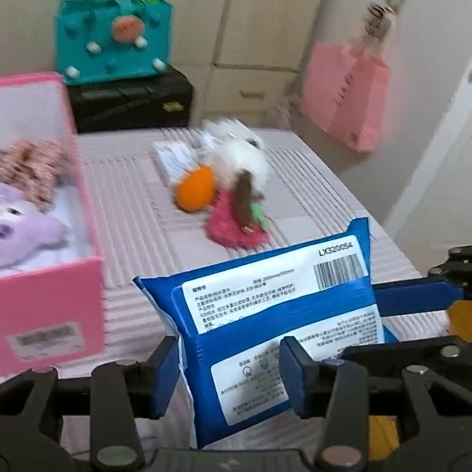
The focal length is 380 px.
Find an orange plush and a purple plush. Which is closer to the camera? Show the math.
Orange plush: pixel (194, 188), depth ≈ 38.9 cm
Purple plush: pixel (13, 236), depth ≈ 28.4 cm
Comparison: 28.4 < 38.9
Closer: purple plush
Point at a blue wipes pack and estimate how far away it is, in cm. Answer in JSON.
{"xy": [268, 318], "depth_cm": 16.8}
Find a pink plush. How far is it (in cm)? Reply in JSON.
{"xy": [235, 228], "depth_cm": 36.7}
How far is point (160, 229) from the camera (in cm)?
38.3
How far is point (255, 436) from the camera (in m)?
0.268
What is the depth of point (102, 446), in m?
0.062
